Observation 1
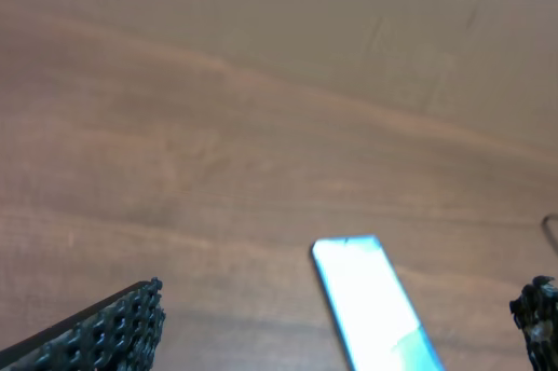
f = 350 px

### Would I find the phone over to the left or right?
right

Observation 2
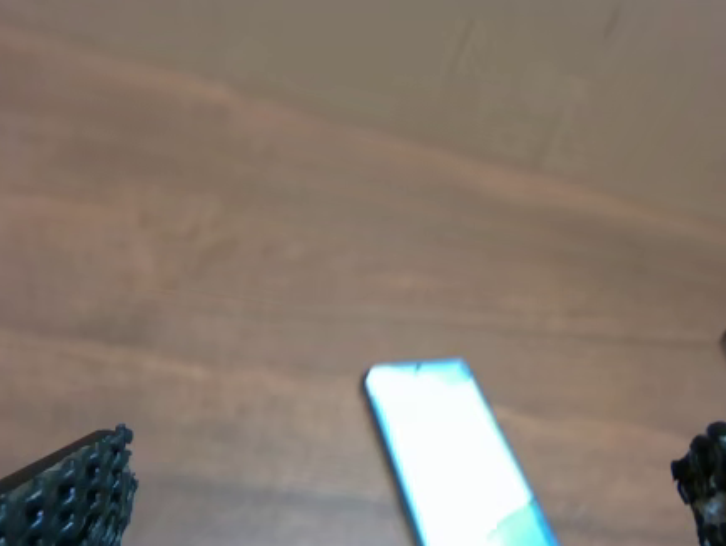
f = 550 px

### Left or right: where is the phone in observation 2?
right

